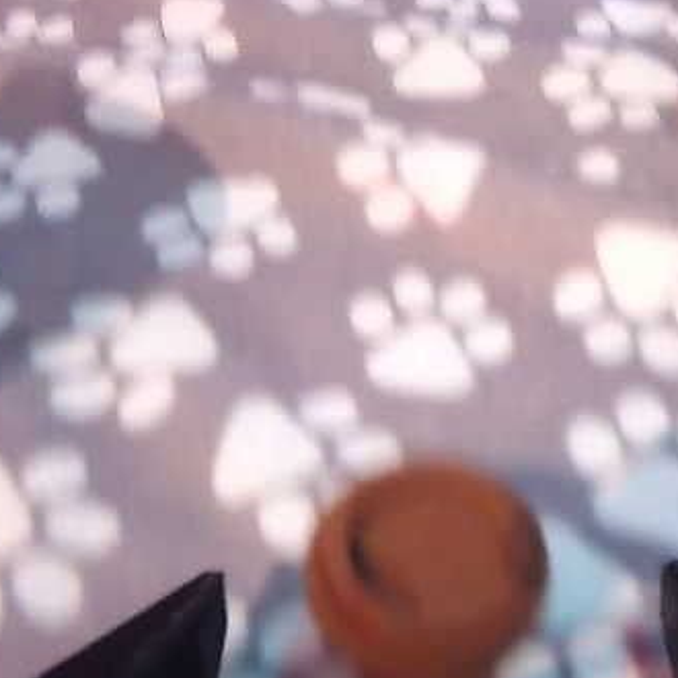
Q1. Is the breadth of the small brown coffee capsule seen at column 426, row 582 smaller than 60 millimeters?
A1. Yep.

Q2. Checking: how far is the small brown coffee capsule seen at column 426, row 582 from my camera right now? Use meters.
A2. 0.110 meters.

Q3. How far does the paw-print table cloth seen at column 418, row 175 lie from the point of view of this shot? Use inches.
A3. 7.7 inches.

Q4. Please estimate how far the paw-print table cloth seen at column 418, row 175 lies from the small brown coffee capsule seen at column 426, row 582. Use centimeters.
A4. 10.8 centimeters.

